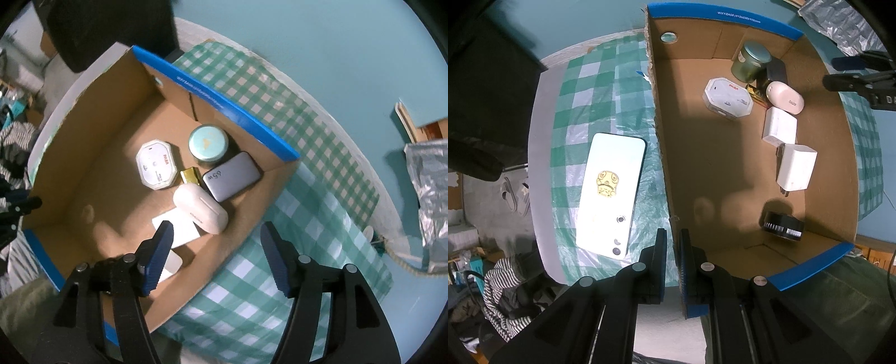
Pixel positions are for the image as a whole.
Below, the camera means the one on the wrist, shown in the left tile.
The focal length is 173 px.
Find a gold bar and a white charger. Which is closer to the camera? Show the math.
Gold bar: pixel (191, 175), depth ≈ 23.3 cm
White charger: pixel (179, 231), depth ≈ 20.9 cm
Depths: 20.9 < 23.3
Closer: white charger
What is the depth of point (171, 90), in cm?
19.4
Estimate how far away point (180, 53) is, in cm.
80.7
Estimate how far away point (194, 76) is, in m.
0.616
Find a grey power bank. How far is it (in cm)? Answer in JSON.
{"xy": [231, 176], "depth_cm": 20.5}
